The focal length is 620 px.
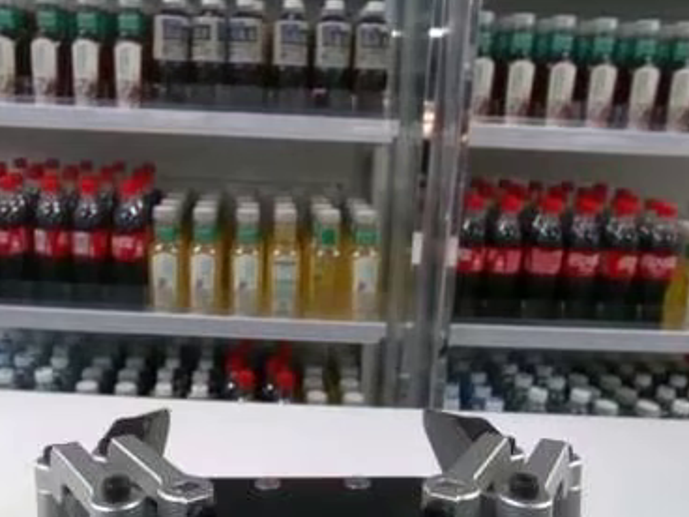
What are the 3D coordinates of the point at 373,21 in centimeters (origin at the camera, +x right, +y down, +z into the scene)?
(4.7, -41.9, 111.8)

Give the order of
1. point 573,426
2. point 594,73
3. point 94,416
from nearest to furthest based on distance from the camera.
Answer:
1. point 94,416
2. point 573,426
3. point 594,73

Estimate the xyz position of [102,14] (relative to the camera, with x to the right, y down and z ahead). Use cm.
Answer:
(-42.6, -42.9, 104.2)

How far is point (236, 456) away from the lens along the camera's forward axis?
48.6 cm

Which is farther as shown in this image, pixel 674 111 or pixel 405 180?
pixel 674 111

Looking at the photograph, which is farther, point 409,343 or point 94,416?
point 409,343

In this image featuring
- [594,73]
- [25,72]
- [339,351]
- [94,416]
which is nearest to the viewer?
[94,416]

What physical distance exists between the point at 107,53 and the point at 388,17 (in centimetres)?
51.2

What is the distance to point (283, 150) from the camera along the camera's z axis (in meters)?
1.406

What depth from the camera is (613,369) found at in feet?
4.760

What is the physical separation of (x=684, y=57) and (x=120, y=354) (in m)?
1.229

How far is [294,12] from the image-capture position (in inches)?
43.16

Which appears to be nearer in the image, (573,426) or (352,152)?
(573,426)

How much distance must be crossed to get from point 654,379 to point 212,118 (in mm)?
1075

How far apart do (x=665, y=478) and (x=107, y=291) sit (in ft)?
2.947

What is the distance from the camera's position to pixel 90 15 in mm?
1035

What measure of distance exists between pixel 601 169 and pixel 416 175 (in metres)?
0.695

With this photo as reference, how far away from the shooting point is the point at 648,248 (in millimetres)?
1212

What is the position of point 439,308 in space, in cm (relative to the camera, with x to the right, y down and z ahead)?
(14.9, 8.1, 103.8)

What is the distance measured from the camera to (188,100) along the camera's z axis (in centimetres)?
109.3

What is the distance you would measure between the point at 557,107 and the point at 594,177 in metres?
0.408

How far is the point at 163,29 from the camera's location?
1.048m

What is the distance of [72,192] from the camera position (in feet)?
3.528
